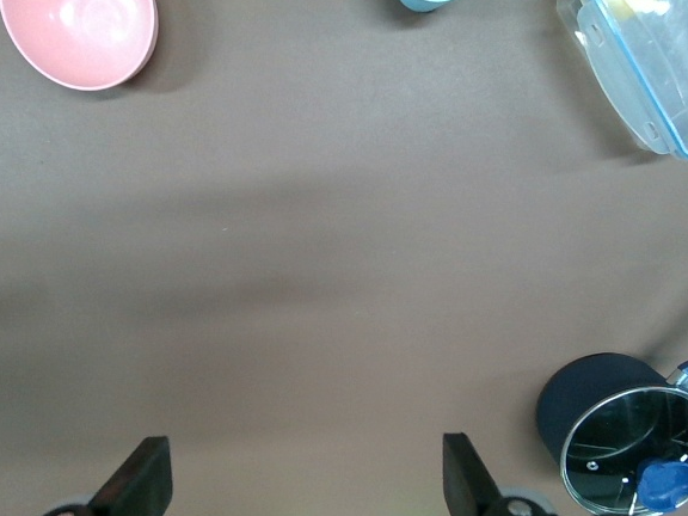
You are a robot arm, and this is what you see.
Need depth of pixel (552, 258) from the camera. Give it in inches. 20.4 inches.
Is the distance from the camera to pixel (136, 34) smaller than the distance from the camera to pixel (303, 381)? Answer yes or no. Yes.
Estimate the camera's range to pixel (529, 437). Give it in inches. 23.0 inches.
Please compare pixel (102, 505) and pixel (104, 206) and say which is nearer to the camera. Pixel (102, 505).
Let me know the depth of pixel (74, 57). Give it in inches. 17.2 inches.
